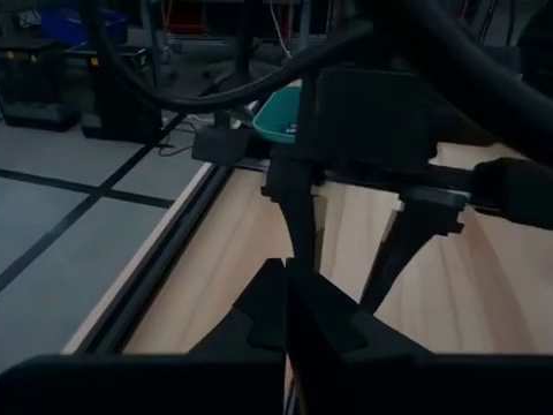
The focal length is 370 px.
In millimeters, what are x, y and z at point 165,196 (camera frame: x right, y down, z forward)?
(-561, -55, 1839)

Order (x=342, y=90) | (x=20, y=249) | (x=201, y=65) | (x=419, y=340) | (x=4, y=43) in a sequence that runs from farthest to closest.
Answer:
(x=201, y=65), (x=4, y=43), (x=20, y=249), (x=419, y=340), (x=342, y=90)

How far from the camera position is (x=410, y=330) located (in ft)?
0.91

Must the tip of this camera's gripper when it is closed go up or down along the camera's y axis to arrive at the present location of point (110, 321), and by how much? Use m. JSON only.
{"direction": "down", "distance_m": 0.058}

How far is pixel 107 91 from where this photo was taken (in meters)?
2.16

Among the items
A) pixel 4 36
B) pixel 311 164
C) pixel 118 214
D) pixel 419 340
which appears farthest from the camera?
pixel 4 36

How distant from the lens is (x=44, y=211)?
5.574ft

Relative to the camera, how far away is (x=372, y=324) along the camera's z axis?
0.07 metres

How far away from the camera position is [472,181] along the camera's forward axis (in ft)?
0.61

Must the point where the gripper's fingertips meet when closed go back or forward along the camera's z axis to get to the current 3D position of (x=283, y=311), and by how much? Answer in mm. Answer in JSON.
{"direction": "back", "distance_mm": 38}

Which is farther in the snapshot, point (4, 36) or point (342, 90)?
point (4, 36)

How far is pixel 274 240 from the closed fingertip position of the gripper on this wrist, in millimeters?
242

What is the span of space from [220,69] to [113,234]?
225.8cm

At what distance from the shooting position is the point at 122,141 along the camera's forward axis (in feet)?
7.61

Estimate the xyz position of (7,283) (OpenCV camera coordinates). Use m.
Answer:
(-1.032, 0.290, 1.339)

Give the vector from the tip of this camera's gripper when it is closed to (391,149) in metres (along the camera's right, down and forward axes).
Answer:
(0.038, -0.040, 0.021)

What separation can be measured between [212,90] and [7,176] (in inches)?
65.79

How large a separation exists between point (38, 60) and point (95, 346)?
253.8cm

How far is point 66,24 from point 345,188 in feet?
10.28

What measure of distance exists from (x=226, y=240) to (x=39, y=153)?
228.8cm

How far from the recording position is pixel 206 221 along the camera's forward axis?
0.37m

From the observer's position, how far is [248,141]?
19.2 cm

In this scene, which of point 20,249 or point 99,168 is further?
point 99,168

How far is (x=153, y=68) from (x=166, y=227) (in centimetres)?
219.9

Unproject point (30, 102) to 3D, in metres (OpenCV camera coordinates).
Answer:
(-1.638, -0.703, 2.347)

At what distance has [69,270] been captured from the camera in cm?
141.0

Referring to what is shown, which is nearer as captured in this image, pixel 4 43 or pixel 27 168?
pixel 27 168
